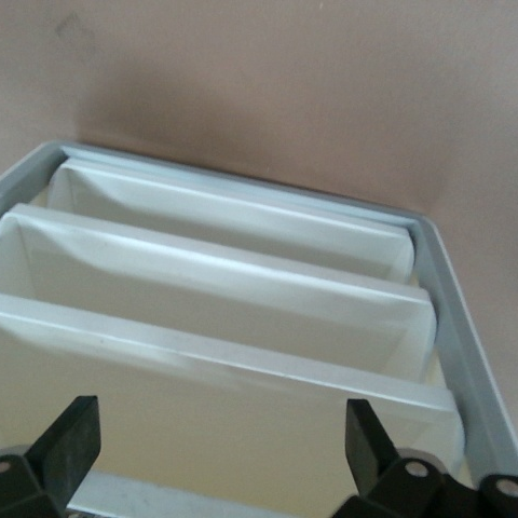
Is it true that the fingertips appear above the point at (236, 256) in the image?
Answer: No.
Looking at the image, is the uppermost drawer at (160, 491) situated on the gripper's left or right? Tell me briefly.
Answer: To line up with the uppermost drawer at (160, 491), the gripper must shift left.
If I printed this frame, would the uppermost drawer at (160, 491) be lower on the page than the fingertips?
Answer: Yes.
